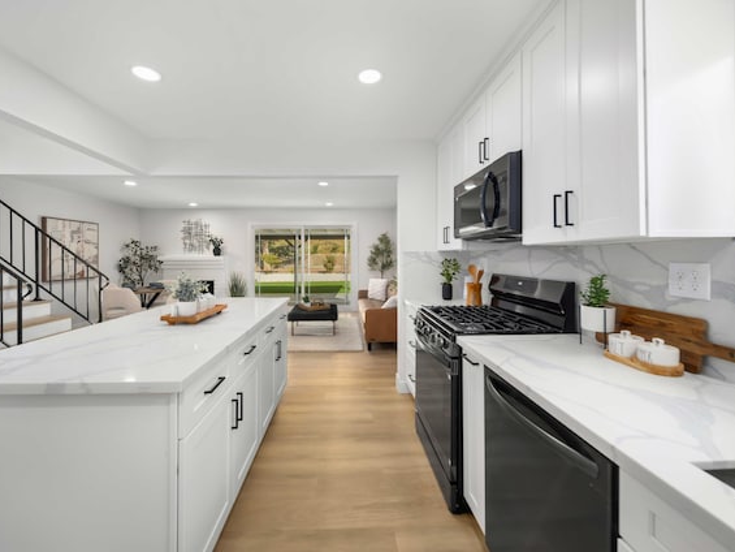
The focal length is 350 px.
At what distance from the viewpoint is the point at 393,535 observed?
1.66 metres

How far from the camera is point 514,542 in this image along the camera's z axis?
122 cm

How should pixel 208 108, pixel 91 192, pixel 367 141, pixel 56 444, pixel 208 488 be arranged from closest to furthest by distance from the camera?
1. pixel 56 444
2. pixel 208 488
3. pixel 208 108
4. pixel 367 141
5. pixel 91 192

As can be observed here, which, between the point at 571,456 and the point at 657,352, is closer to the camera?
the point at 571,456

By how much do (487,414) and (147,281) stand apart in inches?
321

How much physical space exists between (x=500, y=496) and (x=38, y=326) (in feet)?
15.5

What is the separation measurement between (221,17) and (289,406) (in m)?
2.72

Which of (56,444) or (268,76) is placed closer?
(56,444)

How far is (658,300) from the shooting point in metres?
1.38

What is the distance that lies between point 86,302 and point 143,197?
211cm

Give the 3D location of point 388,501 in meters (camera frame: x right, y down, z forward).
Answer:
(0.11, 1.20, 1.88)

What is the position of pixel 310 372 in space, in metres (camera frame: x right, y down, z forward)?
(-0.64, 1.08, 3.92)

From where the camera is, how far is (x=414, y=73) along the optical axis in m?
2.15

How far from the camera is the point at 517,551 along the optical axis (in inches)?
47.0

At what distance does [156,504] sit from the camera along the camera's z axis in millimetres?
1145

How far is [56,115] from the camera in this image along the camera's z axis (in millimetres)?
2239

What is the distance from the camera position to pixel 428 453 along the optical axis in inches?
86.8

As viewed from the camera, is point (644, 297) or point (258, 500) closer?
point (644, 297)

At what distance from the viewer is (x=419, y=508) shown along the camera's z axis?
1.84 metres

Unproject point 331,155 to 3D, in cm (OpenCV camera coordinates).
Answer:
(-35, -113, 331)

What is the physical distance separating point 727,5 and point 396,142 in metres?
2.46

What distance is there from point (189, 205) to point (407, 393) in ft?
20.2

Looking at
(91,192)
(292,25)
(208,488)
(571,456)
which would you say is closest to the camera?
(571,456)
